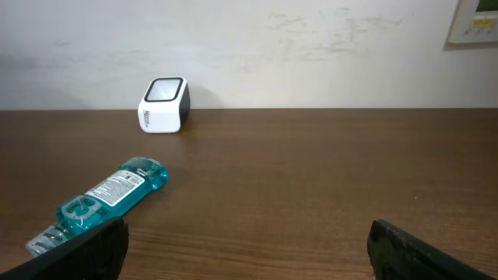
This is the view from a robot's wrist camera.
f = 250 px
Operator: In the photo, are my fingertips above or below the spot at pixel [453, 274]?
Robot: The fingertips appear above the spot at pixel [453, 274] in the photo.
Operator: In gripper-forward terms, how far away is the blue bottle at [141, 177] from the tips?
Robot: 0.228 m forward.
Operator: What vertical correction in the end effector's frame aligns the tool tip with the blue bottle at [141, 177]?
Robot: The gripper should go 0.126 m down.
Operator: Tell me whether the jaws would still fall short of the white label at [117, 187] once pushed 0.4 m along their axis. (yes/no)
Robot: No.
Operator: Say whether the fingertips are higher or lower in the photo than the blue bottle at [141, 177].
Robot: In the photo, the fingertips appear lower than the blue bottle at [141, 177].
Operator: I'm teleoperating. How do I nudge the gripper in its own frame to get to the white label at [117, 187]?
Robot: Shift 0.174 m left, 0.126 m down and 0.205 m forward.
